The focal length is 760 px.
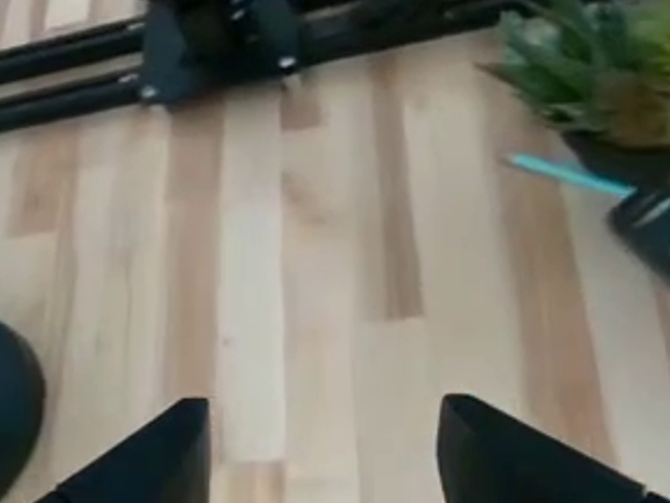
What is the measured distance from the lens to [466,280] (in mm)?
463

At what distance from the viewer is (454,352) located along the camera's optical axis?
1.449ft

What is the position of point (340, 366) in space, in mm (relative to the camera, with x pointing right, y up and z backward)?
(2, -69, -451)

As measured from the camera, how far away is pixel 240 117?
56.2cm

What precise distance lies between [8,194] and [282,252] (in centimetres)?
24.1

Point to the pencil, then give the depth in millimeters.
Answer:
(573, 178), 481 millimeters

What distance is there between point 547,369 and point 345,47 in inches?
10.83

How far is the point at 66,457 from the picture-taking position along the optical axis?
1.501 feet

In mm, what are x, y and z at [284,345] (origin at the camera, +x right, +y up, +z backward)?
(-32, -59, -466)

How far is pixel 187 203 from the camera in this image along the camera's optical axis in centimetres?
53.4

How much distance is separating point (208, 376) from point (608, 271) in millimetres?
245

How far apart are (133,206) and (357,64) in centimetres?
19.3

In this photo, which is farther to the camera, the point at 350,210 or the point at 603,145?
the point at 350,210

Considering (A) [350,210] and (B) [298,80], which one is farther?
(B) [298,80]

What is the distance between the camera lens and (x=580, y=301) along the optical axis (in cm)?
44.2

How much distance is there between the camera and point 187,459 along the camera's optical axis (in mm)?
82

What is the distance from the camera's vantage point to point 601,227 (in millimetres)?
462

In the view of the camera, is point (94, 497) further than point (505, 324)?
No
